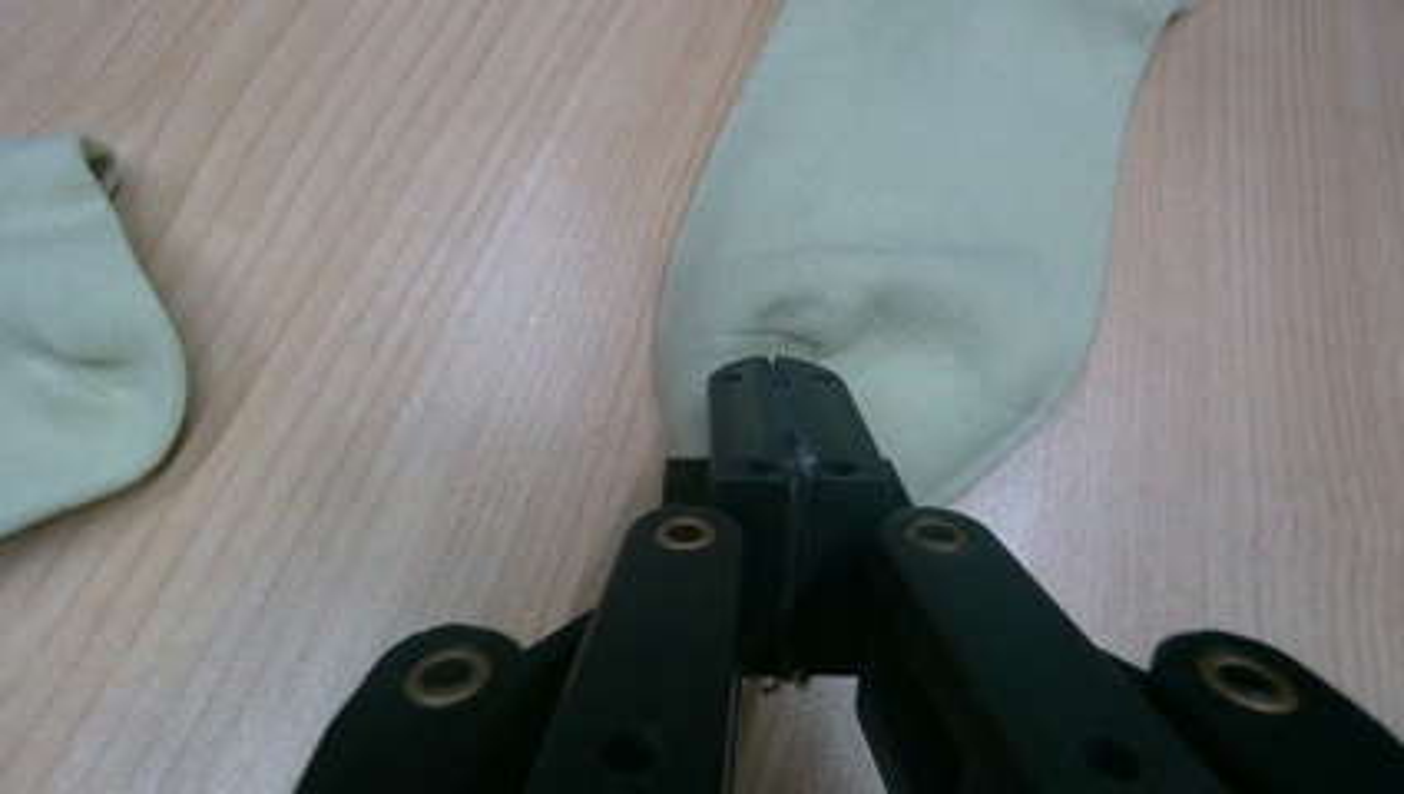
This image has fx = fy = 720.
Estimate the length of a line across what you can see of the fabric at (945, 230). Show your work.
Actual span ≈ 7.6 cm
Endpoints: (709, 160), (1103, 277)
Span in pixels = √((1103 − 709)² + (277 − 160)²) = 411 px
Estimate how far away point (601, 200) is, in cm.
13.6
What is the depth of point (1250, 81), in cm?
15.5
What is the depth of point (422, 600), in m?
0.104
